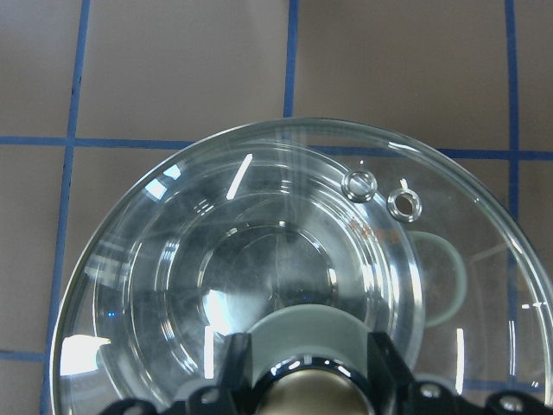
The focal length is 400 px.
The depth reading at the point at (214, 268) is twenty-six centimetres.
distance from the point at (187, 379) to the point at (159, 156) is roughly twenty-six centimetres
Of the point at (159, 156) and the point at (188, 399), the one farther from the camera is the point at (159, 156).
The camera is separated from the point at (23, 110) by forty-four centimetres.
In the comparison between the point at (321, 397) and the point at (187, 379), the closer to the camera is the point at (321, 397).
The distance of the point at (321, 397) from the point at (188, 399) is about four centimetres.
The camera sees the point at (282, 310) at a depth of sixteen centimetres.
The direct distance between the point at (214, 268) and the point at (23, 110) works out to thirty-four centimetres.
